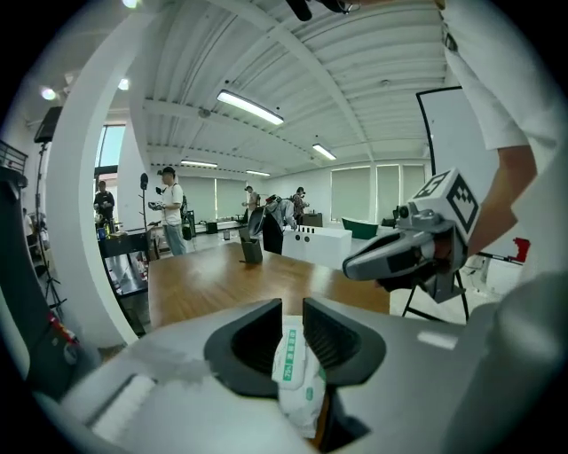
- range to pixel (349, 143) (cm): 309.8
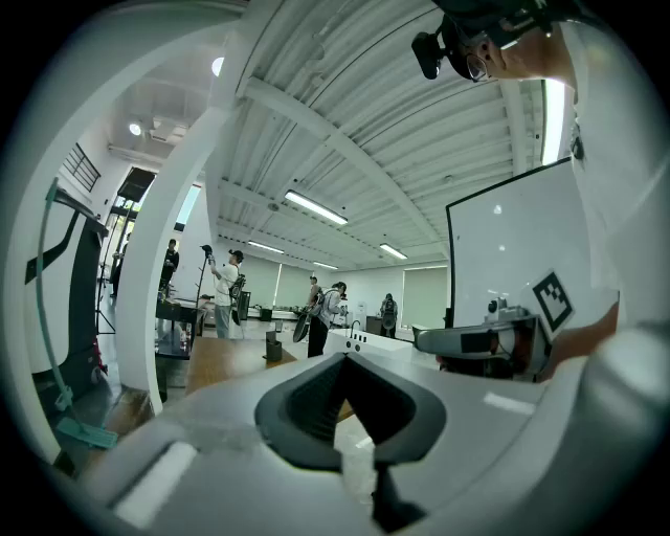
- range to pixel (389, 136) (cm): 138.7
